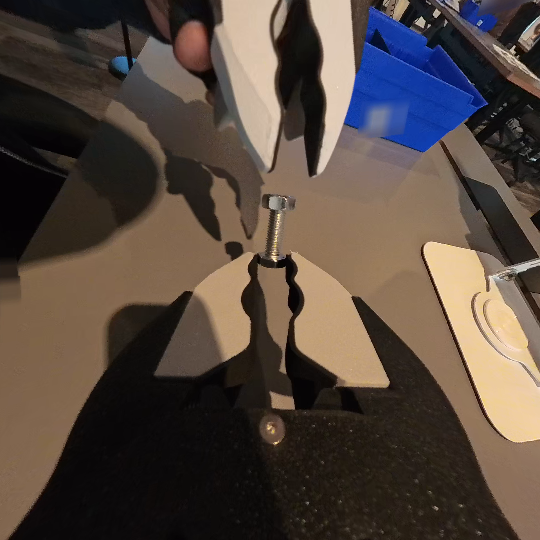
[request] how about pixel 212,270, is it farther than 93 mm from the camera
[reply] Yes
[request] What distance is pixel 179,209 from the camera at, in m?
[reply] It's 0.213 m away.
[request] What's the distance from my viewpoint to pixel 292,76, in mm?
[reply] Roughly 133 mm from the viewpoint.
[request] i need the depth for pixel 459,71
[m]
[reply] I'd say 0.408 m.
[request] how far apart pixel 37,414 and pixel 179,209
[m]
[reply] It comes to 0.169 m.
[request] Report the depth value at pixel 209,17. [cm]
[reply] Roughly 9.3 cm from the viewpoint.
